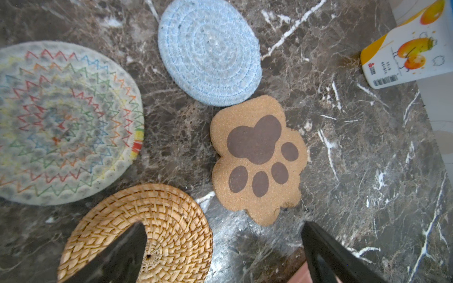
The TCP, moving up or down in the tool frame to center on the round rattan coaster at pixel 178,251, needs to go 4.8 centimetres down.
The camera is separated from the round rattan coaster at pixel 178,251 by 13.2 centimetres.
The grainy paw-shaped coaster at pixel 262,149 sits 9.4 centimetres from the gripper's fingertips.
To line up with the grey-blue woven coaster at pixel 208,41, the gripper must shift left.
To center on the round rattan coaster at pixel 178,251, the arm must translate left.
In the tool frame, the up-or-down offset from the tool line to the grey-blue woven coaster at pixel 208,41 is 10.0 centimetres up.
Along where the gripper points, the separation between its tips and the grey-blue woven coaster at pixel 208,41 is 11.9 centimetres.
